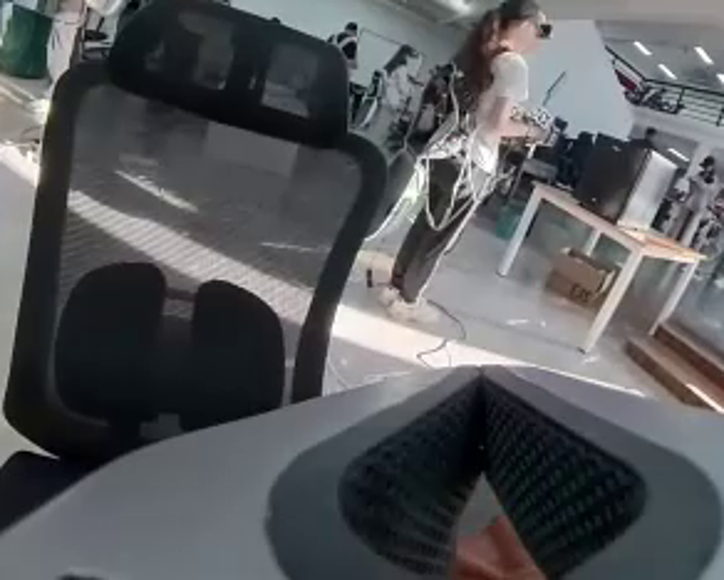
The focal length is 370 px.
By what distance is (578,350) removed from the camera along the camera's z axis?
2025mm

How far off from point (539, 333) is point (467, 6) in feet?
14.471

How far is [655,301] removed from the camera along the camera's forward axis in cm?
288.7

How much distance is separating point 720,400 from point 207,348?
2492mm

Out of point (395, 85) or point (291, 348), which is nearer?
point (291, 348)

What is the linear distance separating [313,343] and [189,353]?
17.5 cm

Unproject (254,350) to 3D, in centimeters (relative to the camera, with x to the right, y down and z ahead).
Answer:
(-15.5, 8.9, 57.3)

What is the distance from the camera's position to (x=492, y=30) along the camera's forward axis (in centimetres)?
120.5

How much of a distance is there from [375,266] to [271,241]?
1.765 meters

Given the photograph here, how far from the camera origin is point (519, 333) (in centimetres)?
206.7

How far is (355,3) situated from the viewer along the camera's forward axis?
14.002 feet

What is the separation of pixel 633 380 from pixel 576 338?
443 millimetres

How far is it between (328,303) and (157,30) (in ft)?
1.565

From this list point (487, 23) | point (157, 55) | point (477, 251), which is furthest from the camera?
point (477, 251)

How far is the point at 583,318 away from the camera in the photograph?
2404 mm

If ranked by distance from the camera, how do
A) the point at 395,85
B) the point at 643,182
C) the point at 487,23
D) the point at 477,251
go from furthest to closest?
1. the point at 395,85
2. the point at 477,251
3. the point at 643,182
4. the point at 487,23

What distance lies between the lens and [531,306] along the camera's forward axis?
2.380 meters

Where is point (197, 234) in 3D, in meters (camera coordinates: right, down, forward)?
(-0.236, -0.070, 0.541)

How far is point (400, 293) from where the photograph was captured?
188.2cm

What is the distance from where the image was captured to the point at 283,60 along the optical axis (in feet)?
1.666

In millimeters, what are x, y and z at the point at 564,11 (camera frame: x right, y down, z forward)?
(2274, -3291, 3161)

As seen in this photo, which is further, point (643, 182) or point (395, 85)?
point (395, 85)
